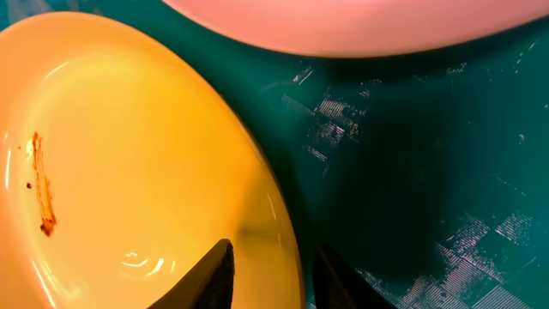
Question: Which side of the yellow plate at (129, 154) would you tap to send it away from the middle of the picture, left or right?
Answer: right

Question: When adding a border on one side to centre the yellow plate at (129, 154), which side gets the border, left or right?
Answer: left

